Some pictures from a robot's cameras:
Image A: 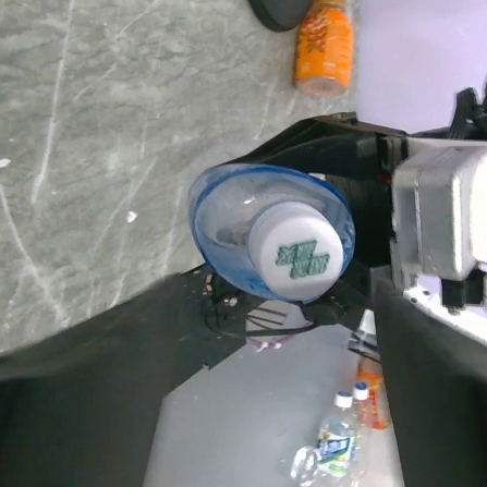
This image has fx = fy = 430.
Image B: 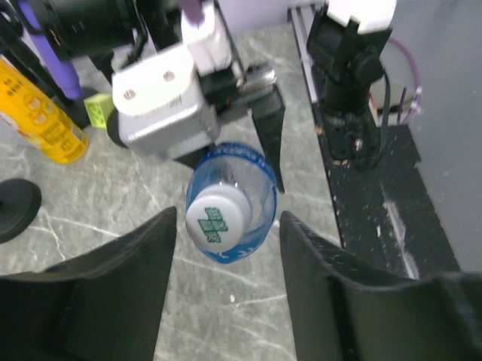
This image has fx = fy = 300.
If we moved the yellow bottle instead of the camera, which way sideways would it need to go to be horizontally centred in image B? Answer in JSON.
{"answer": "right"}
